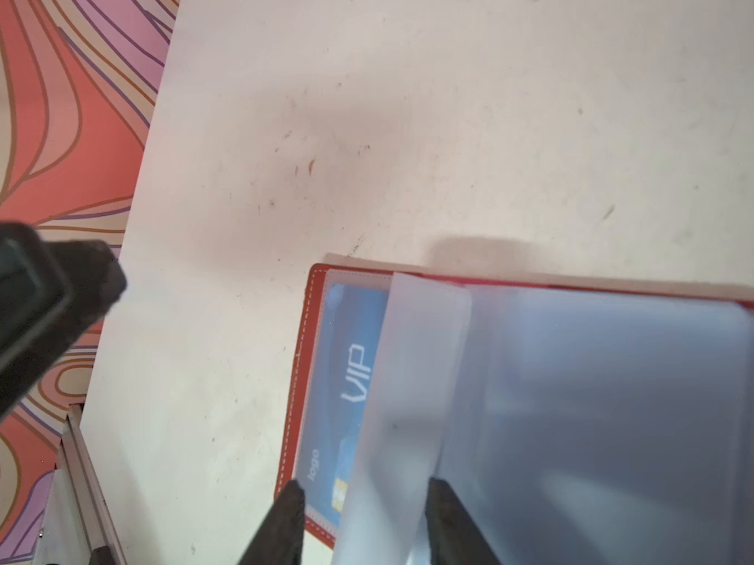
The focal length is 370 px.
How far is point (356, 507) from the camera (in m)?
0.11
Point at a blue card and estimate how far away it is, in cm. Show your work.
Location: (354, 307)
Opposite edges: (314, 509), (358, 287)
Size in pixels = √((358 - 314)² + (509 - 287)²) = 226 px
Actual size ≈ 8.6 cm
Depth = focal length · actual size / size in pixels = 370 · 8.6 / 226 = 14.1 cm
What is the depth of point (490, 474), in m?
0.11
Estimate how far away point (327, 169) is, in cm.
18.6
